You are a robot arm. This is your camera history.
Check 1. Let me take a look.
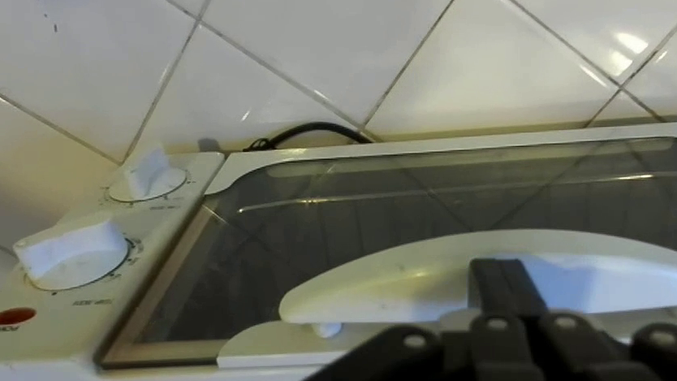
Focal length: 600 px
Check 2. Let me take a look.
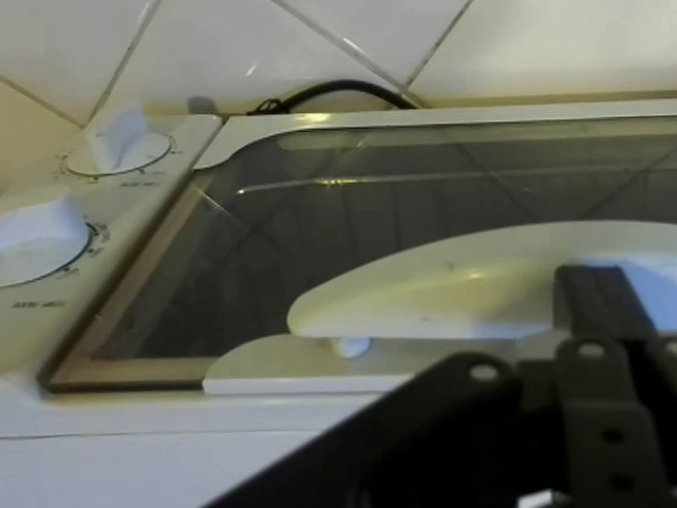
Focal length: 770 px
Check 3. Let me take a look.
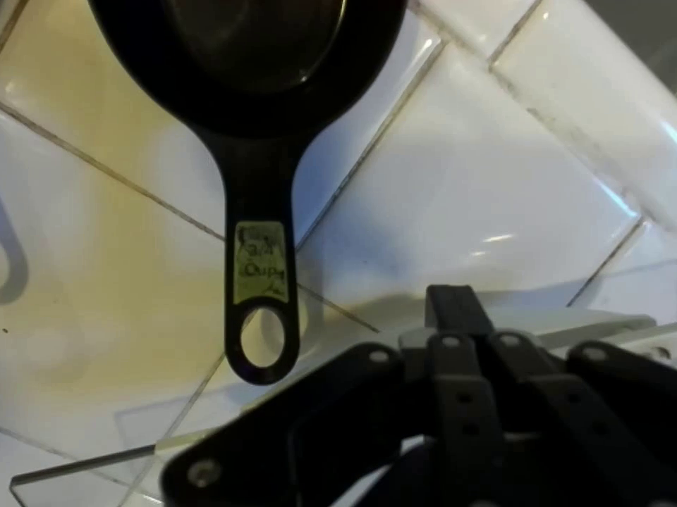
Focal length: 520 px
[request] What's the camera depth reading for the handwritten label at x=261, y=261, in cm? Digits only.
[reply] 15.3
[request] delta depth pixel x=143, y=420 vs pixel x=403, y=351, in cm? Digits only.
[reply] 7.7
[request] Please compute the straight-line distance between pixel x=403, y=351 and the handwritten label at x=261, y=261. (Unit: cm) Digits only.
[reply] 5.0
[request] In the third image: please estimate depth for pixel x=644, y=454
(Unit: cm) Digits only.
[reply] 7.8
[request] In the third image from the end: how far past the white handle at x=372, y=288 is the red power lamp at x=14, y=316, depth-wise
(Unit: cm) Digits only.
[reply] 4.9
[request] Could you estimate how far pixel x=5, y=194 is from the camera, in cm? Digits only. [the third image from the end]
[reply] 42.7
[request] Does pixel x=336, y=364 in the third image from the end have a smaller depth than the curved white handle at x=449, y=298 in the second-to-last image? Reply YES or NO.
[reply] YES.
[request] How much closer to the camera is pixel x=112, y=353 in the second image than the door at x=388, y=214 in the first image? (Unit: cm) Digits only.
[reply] 6.5
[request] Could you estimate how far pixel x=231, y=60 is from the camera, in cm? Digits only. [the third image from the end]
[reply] 36.3
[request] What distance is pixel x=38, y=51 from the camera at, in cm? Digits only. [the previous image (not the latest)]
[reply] 38.6
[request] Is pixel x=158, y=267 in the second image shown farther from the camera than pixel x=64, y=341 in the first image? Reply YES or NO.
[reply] YES.
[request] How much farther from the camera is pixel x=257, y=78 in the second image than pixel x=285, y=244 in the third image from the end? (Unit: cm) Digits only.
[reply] 9.0
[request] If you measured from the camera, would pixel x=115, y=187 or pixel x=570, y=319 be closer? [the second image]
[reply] pixel x=570, y=319
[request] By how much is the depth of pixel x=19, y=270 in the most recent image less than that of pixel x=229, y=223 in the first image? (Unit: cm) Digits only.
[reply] 11.6
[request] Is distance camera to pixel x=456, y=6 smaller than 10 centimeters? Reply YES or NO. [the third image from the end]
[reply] NO.
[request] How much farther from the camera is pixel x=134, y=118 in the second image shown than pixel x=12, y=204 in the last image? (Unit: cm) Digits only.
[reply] 15.7
